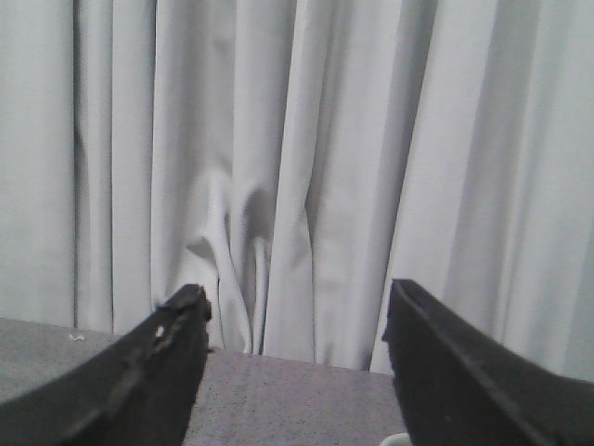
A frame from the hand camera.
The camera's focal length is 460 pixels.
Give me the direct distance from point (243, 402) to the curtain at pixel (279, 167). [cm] approximately 30.7 cm
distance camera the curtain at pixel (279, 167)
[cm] approximately 64.7 cm
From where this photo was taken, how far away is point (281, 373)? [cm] approximately 62.9 cm
